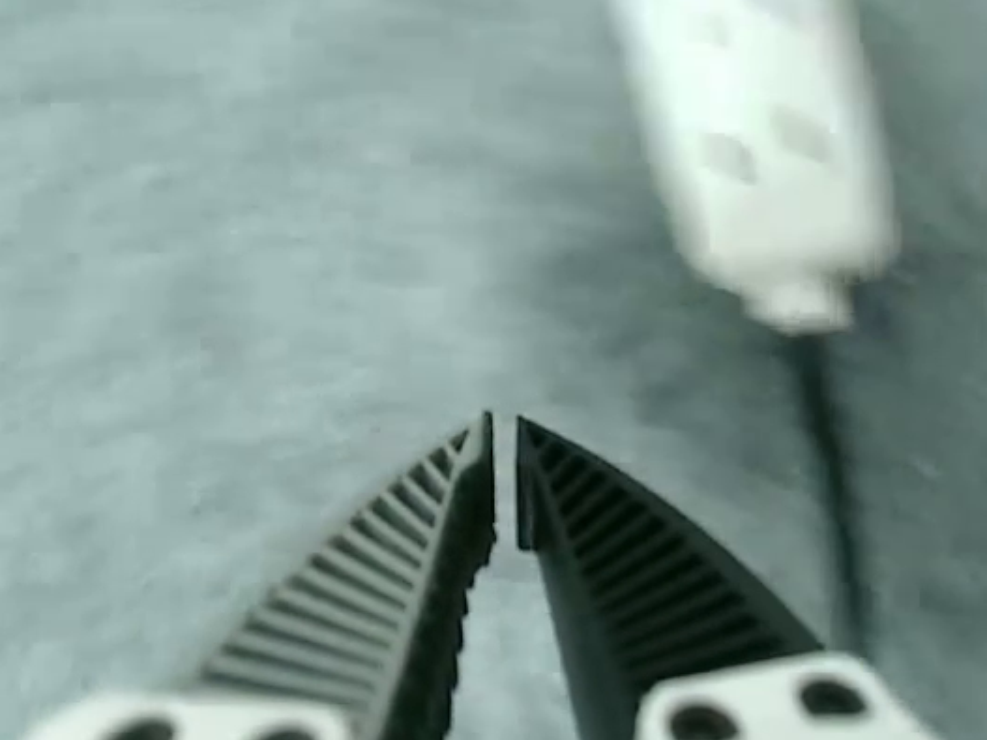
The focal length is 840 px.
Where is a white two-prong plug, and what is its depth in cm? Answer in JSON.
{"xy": [736, 27], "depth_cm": 13.0}
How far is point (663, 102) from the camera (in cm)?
13.4
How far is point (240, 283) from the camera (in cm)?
17.1
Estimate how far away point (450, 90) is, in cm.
16.2
